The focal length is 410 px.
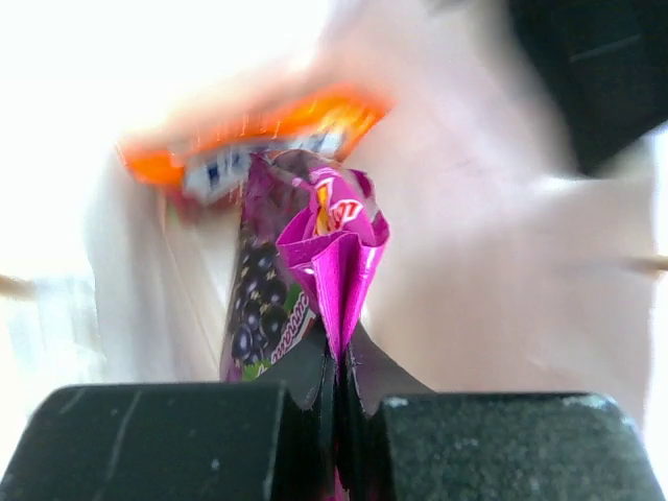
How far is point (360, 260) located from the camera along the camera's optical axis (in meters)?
0.105

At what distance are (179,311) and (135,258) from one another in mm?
52

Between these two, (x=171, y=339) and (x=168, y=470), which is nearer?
(x=168, y=470)

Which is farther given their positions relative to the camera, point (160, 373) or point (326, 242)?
point (160, 373)

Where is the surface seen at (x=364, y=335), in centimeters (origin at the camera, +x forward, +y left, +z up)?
(11.1, -0.6, -2.1)

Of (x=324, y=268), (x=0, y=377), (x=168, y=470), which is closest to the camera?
(x=168, y=470)

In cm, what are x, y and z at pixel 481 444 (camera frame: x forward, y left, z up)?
(3.1, -1.1, -1.4)

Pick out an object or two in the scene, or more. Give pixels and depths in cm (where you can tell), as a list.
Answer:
- orange packet [262,140]
- magenta snack packet [331,251]: 10.3 cm

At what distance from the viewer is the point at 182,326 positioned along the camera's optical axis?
323mm

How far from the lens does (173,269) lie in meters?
0.326

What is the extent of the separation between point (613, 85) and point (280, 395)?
0.115 metres

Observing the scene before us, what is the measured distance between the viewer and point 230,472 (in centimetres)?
3.0

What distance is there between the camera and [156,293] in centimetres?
31.6

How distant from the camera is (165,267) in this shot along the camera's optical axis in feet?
1.057

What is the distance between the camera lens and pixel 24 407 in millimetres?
272

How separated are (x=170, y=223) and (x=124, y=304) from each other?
7.0 cm

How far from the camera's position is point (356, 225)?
11.2 cm

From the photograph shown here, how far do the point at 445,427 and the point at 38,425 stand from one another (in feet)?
0.107
